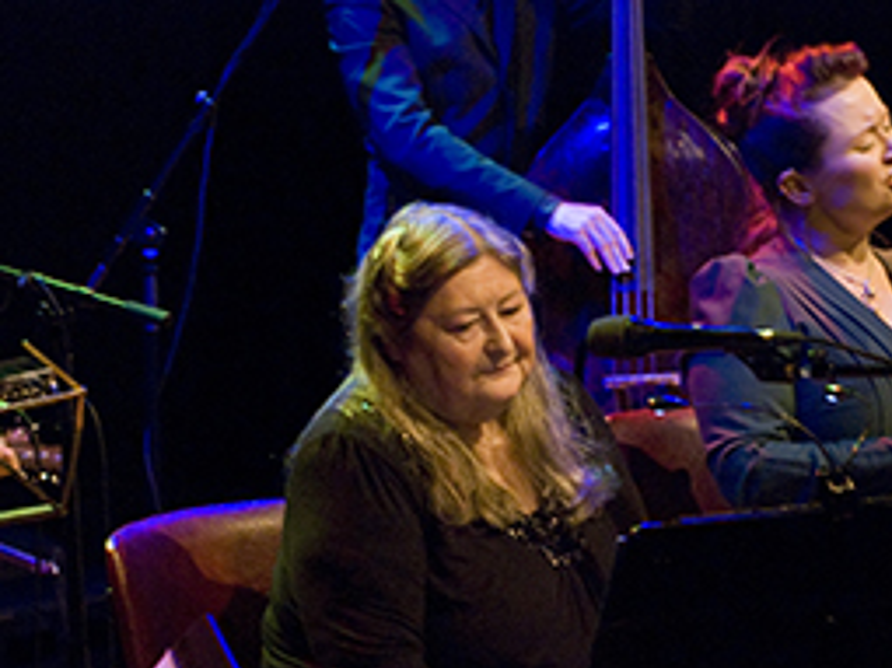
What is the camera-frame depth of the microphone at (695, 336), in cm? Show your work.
Edges: (585, 336), (804, 336)
Physical size across the view ≈ 26.8 cm
Size in the image = 804 - 585 = 219 px
Focal length ≈ 4030 px
Distance = focal length · physical size / size in the image = 4030 · 26.8 / 219 = 493.2 cm
